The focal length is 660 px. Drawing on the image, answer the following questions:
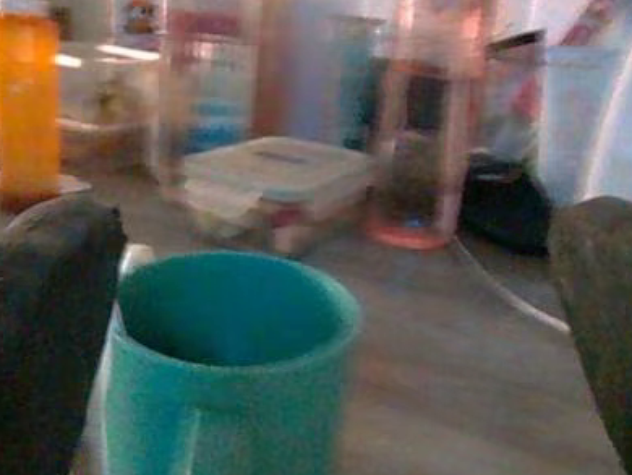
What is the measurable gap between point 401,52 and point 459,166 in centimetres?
10.0

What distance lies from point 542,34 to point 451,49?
0.342 feet

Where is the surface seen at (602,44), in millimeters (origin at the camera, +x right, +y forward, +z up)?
(241, 545, 163)

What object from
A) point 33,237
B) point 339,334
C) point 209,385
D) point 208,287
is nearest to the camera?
point 33,237

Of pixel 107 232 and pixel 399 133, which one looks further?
pixel 399 133

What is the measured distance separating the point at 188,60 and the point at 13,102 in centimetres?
15.2

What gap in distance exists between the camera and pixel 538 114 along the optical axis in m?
0.55

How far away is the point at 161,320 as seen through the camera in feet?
0.75

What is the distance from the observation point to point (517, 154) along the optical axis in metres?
0.56

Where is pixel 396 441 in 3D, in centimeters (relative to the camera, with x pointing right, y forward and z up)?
(3.4, 29.1, -8.8)

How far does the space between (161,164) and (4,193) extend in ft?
0.47

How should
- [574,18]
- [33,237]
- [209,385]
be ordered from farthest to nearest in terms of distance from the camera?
1. [574,18]
2. [209,385]
3. [33,237]

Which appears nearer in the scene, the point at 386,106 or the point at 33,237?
the point at 33,237

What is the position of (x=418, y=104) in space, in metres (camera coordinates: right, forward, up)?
(0.079, 0.504, 0.103)

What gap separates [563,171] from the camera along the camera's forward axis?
21.05 inches

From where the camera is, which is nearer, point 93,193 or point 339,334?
point 339,334

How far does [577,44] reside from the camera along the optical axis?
0.54m

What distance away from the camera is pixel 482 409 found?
32.2 cm

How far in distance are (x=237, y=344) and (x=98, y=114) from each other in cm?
43.0

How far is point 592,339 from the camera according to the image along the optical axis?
8.7cm

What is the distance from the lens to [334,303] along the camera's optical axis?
21.8cm

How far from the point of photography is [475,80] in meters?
0.49

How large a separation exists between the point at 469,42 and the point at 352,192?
0.14m
